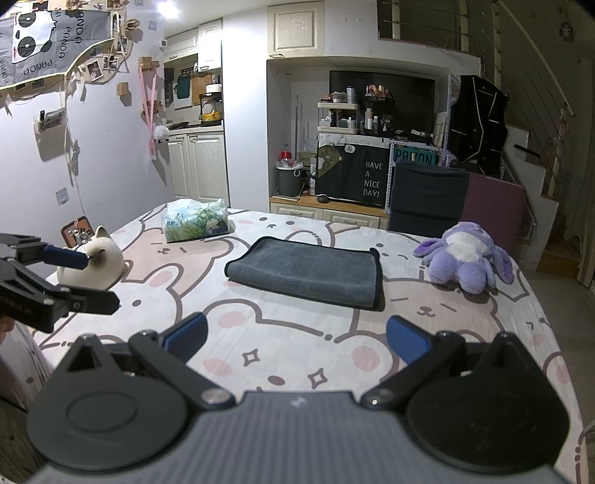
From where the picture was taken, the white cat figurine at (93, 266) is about 47.3 centimeters away.
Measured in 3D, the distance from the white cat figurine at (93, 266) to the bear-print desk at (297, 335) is 45.2 centimeters.
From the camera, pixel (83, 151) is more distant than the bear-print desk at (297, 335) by 38.3 centimeters.
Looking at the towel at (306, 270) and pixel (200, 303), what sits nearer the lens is pixel (200, 303).
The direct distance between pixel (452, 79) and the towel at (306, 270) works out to 194.6 centimeters.
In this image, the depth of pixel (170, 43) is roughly 205.7 centimeters.
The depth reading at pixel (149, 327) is 42.7 centimeters.
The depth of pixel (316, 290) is 50.2 centimeters.
